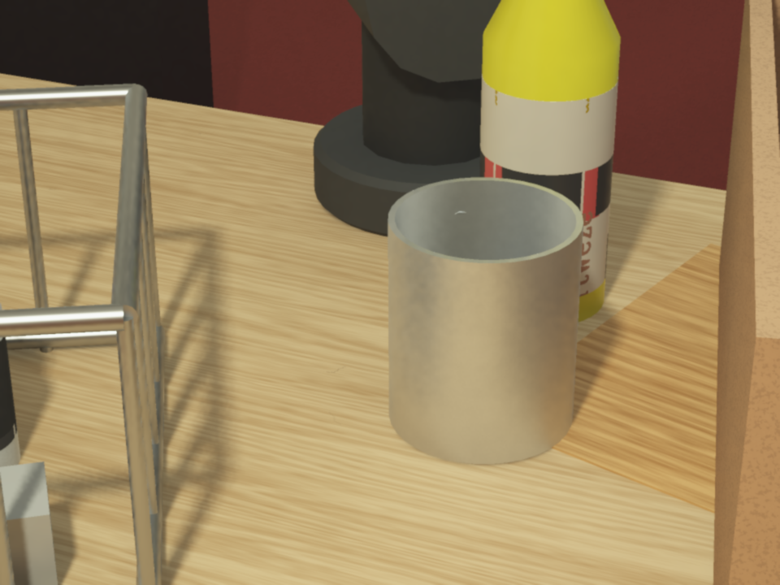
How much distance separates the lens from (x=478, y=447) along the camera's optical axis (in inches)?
30.63

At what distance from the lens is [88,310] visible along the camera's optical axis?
62.5cm

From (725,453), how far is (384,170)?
0.342m

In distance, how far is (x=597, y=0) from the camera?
0.834 metres

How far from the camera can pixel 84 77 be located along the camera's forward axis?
8.646 ft

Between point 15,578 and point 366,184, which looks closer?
point 15,578

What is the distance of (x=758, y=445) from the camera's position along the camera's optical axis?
559 mm

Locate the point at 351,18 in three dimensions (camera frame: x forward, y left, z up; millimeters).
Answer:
(3697, 81, 577)

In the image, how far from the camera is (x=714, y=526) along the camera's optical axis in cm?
73.8

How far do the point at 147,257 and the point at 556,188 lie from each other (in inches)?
8.01

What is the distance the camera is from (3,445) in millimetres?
769

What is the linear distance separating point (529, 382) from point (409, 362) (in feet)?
0.175

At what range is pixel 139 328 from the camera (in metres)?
0.691

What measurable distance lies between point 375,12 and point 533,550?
320mm

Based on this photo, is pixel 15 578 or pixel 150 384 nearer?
pixel 15 578

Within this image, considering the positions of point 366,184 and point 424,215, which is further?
point 366,184

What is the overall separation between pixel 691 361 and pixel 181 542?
276 mm

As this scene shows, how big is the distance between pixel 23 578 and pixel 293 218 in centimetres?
35.5

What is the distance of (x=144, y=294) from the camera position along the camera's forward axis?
74.3 cm

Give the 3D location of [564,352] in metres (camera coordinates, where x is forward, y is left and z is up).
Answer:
(0.775, -0.077, -0.026)

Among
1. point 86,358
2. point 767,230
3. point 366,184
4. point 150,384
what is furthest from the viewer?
point 366,184

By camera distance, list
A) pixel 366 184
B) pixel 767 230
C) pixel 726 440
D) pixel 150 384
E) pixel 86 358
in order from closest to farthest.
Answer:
pixel 767 230 < pixel 726 440 < pixel 150 384 < pixel 86 358 < pixel 366 184

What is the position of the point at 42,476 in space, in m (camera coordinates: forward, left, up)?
(0.710, 0.140, -0.074)
